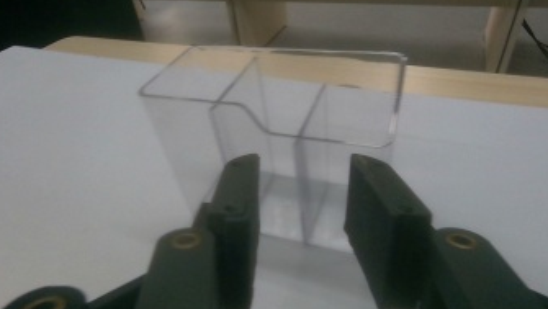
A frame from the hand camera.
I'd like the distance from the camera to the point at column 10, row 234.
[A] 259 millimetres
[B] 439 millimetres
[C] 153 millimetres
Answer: A
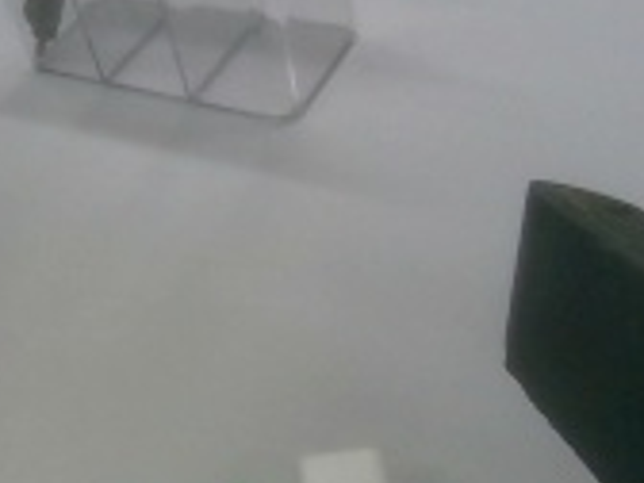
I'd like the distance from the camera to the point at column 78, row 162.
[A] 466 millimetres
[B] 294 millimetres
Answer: B
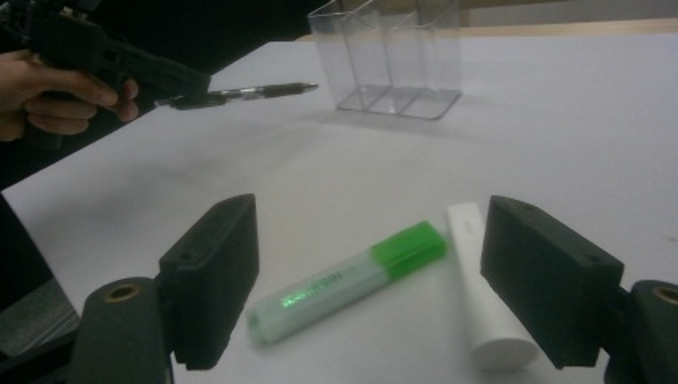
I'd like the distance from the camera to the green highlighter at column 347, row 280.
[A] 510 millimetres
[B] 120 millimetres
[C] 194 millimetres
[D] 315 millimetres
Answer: C
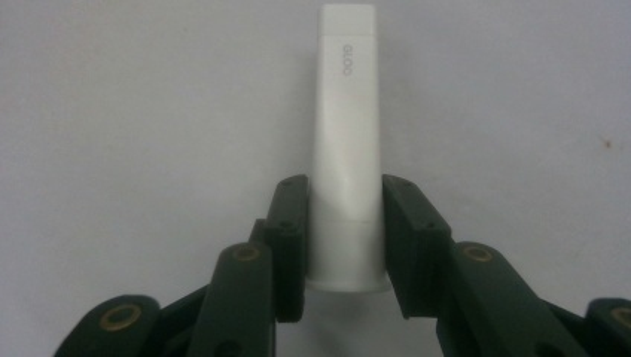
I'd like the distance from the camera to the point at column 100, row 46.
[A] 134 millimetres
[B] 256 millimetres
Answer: A
